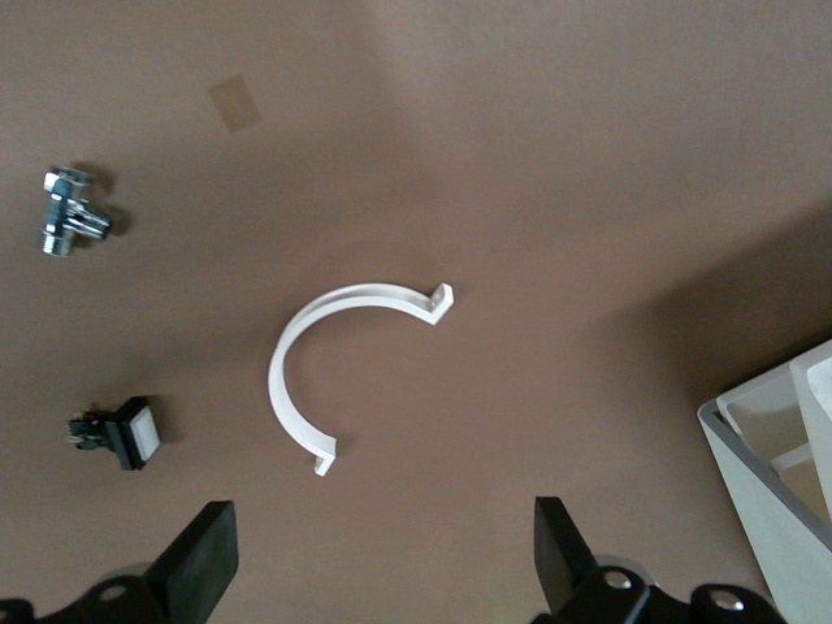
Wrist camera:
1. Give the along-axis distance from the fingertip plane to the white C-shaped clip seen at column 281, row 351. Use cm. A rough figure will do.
23 centimetres
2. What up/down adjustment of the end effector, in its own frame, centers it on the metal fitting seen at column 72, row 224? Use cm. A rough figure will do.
11 centimetres up
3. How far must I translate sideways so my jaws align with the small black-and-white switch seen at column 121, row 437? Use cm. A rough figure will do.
22 centimetres left
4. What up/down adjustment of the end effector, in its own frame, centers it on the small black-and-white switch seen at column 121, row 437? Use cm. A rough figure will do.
5 centimetres down
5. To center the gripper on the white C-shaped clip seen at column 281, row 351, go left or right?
left
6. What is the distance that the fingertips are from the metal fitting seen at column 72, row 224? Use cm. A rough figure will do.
30 centimetres
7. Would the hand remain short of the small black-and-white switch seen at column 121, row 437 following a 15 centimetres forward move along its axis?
yes
